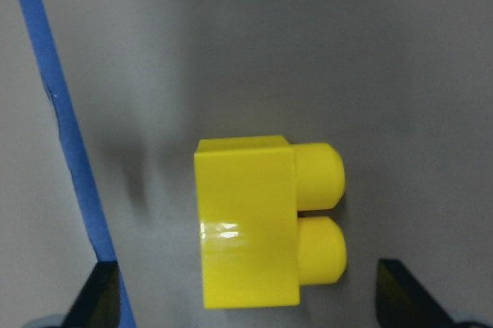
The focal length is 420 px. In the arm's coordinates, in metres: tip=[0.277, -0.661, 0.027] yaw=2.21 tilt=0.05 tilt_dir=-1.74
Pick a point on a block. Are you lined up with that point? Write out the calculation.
Block: pixel (265, 218)
Going straight down, the gripper lands at: (249, 266)
Offset right in the picture ≈ 0.006 m
Offset up in the picture ≈ 0.019 m
Picture right, in the arm's axes = (cos(yaw), sin(yaw)) = (cos(2.21), sin(2.21)) = (-0.597, 0.803)
Picture up, in the arm's axes = (-sin(yaw), cos(yaw)) = (-0.803, -0.597)
Move = offset right × picture right + offset up × picture up = 0.006 × (-0.597, 0.803) + 0.019 × (-0.803, -0.597) = (-0.019, -0.007) m
Target = tip + move = (0.277, -0.661) + (-0.019, -0.007) = (0.258, -0.668) m
Length of the move = √((-0.019)² + (-0.007)²) = 0.02025 m
Lined up (within 0.02 m)? 0.02025 ≥ 0.02, so no
